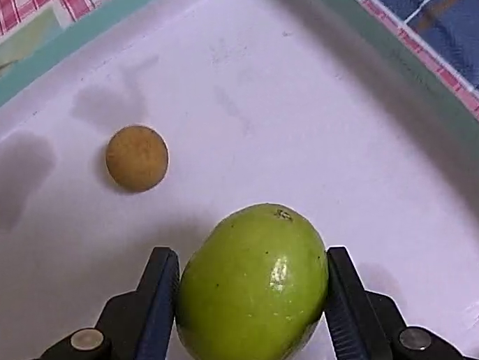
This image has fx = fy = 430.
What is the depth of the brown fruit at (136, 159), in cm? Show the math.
Real span ~ 2.7 cm
Edges: (136, 125), (136, 191)
Apparent span = 191 - 125 = 66 px
Distance = focal length * real span / apparent span = 430 * 2.7 / 66 = 17.6 cm
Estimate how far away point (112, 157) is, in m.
0.167
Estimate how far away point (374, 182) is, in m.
0.163
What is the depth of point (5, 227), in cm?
18.5
